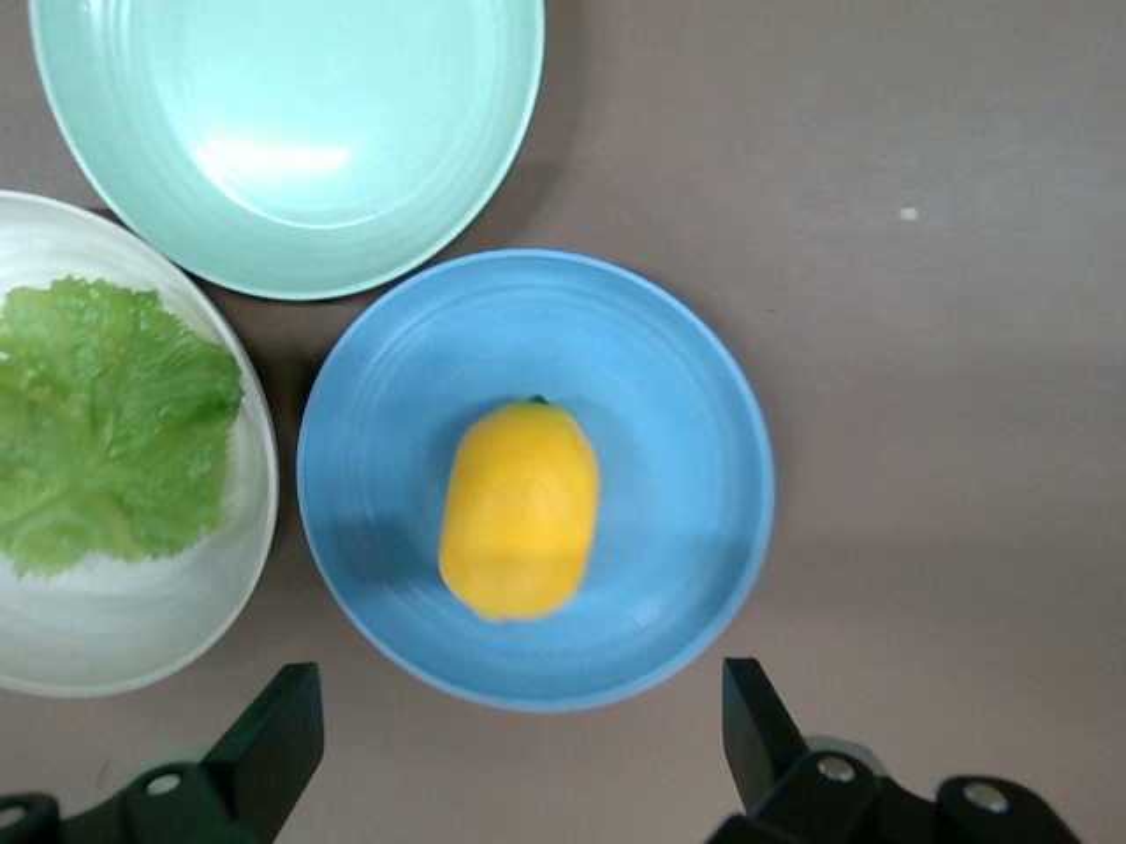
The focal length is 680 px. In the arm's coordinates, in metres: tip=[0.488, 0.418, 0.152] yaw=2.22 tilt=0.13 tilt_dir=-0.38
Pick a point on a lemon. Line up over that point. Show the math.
Lemon: at (521, 500)
Going straight down, the gripper lands at: (562, 541)
Offset right in the image ≈ -0.015 m
Offset up in the image ≈ 0.017 m
Image right, in the arm's axes = (cos(yaw), sin(yaw)) = (cos(2.22), sin(2.22)) = (-0.605, 0.797)
Image up, in the arm's axes = (-sin(yaw), cos(yaw)) = (-0.797, -0.605)
Move = offset right × image right + offset up × image up = -0.015 × (-0.605, 0.797) + 0.017 × (-0.797, -0.605) = (-0.004, -0.022) m
Target = tip + move = (0.488, 0.418) + (-0.004, -0.022) = (0.484, 0.396) m
Length of the move = √((-0.004)² + (-0.022)²) = 0.022 m
Lined up already (within 0.02 m)? 0.022 ≥ 0.02, so no
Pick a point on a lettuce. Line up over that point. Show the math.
Lettuce: at (118, 400)
Going straight down, the gripper lands at: (562, 541)
Offset right in the image ≈ -0.197 m
Offset up in the image ≈ 0.049 m
Image right, in the arm's axes = (cos(yaw), sin(yaw)) = (cos(2.22), sin(2.22)) = (-0.605, 0.797)
Image up, in the arm's axes = (-sin(yaw), cos(yaw)) = (-0.797, -0.605)
Move = offset right × image right + offset up × image up = -0.197 × (-0.605, 0.797) + 0.049 × (-0.797, -0.605) = (0.080, -0.187) m
Target = tip + move = (0.488, 0.418) + (0.080, -0.187) = (0.568, 0.231) m
Length of the move = √(0.080² + (-0.187)²) = 0.203 m
Lined up already (within 0.02 m)? 0.203 ≥ 0.02, so no
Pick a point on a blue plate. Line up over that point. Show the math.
Blue plate: at (486, 329)
Going straight down, the gripper lands at: (562, 541)
Offset right in the image ≈ -0.035 m
Offset up in the image ≈ 0.076 m
Image right, in the arm's axes = (cos(yaw), sin(yaw)) = (cos(2.22), sin(2.22)) = (-0.605, 0.797)
Image up, in the arm's axes = (-sin(yaw), cos(yaw)) = (-0.797, -0.605)
Move = offset right × image right + offset up × image up = -0.035 × (-0.605, 0.797) + 0.076 × (-0.797, -0.605) = (-0.039, -0.074) m
Target = tip + move = (0.488, 0.418) + (-0.039, -0.074) = (0.449, 0.344) m
Length of the move = √((-0.039)² + (-0.074)²) = 0.084 m
Lined up already (within 0.02 m)? 0.084 ≥ 0.02, so no
